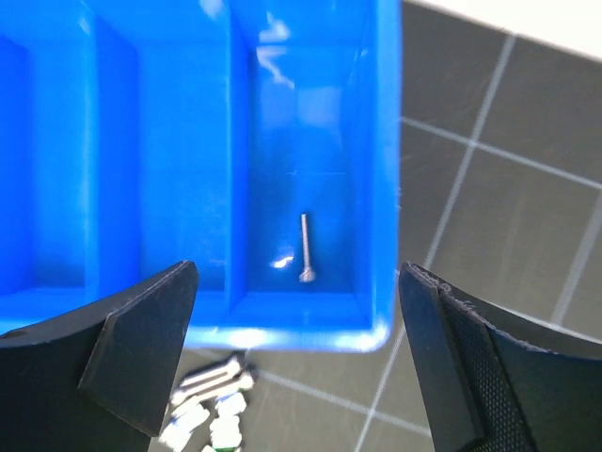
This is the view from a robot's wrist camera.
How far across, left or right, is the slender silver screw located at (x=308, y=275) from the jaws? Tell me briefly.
Close to 0.7 centimeters to the right.
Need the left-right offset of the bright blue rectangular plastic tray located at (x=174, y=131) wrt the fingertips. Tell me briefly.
Something like 9.1 centimeters to the left.
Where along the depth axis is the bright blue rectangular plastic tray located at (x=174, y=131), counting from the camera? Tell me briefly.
26.7 centimeters or so.
